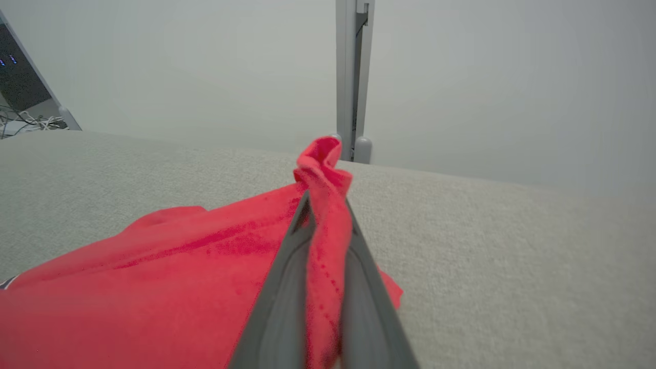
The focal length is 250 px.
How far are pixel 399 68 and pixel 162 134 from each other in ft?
2.249

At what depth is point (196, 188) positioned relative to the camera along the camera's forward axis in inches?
10.16

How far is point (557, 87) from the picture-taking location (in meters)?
0.408

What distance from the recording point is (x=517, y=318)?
15.6 cm

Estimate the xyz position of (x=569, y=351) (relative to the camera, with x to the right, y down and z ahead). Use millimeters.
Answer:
(145, 102, 140)

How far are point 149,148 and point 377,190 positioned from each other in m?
0.309

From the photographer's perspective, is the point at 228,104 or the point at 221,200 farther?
the point at 228,104

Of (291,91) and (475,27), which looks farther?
(291,91)

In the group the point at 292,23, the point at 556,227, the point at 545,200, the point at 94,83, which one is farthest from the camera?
the point at 94,83

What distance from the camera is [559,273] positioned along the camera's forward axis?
18.2 centimetres

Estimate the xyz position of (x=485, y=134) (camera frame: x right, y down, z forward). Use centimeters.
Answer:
(31.3, -9.3, 49.2)

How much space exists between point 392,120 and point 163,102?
1.961 ft

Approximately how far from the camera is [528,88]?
422 millimetres

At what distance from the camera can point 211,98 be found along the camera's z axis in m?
0.616

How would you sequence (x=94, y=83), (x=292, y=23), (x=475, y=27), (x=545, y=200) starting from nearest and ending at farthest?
1. (x=545, y=200)
2. (x=475, y=27)
3. (x=292, y=23)
4. (x=94, y=83)

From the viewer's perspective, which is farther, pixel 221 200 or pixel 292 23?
pixel 292 23

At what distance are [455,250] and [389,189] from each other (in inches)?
3.45

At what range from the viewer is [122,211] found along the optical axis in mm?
231

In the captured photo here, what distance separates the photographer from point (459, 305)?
163 millimetres

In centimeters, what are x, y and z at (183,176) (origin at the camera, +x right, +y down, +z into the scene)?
(-15.9, -0.6, 27.8)

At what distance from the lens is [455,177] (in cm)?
29.9

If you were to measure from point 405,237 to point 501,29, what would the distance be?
15.56 inches

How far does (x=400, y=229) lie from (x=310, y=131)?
0.429 metres
